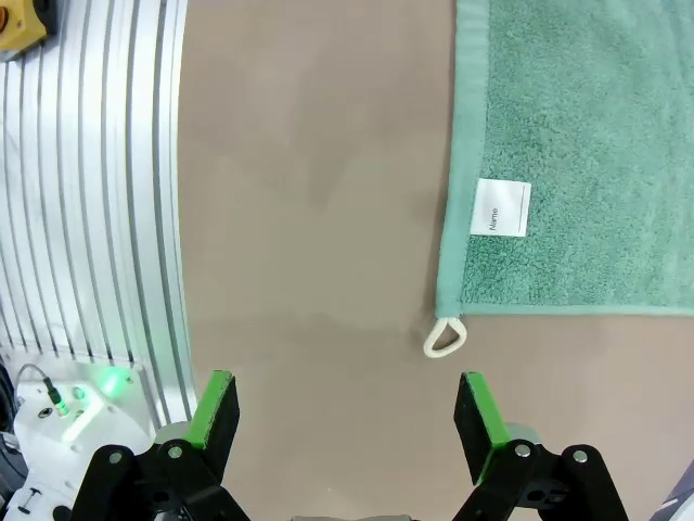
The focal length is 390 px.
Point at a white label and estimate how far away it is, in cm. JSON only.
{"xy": [502, 206], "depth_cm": 20.7}
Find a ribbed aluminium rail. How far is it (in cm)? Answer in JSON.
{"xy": [98, 217], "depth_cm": 33.6}
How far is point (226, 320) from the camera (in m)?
0.225
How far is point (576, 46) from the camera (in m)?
0.176
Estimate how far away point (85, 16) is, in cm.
26.6
